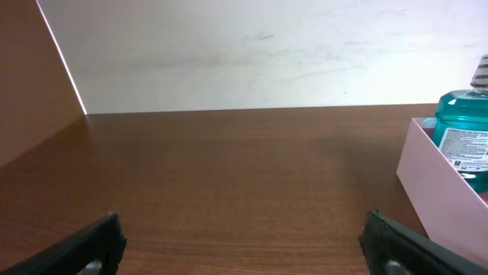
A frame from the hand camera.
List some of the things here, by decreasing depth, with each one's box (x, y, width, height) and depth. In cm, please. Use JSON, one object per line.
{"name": "teal mouthwash bottle", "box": [432, 54, 56, 138], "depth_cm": 28.2}
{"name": "pink box", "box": [396, 118, 92, 149], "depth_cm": 22.9}

